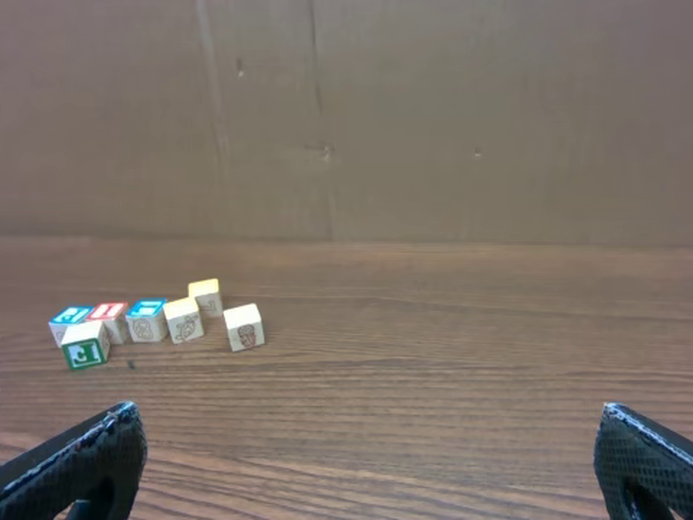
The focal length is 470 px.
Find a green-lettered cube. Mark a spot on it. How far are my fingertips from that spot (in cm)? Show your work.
Where the fingertips would meet: at (365, 430), depth ≈ 9.5 cm
Green-lettered cube: at (87, 345), depth ≈ 41.6 cm
Forward = object depth − fingertip depth = 41.6 − 9.5 = 32.1 cm
Right of the fingertips ≈ -25.0 cm
Down from the fingertips ≈ 4.4 cm
Straight-line distance = √(forward² + right² + down²) = √(32.1² + (-25.0)² + 4.4²) = 40.9 cm
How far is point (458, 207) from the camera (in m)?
0.61
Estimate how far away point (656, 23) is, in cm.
48.6
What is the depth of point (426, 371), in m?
0.39
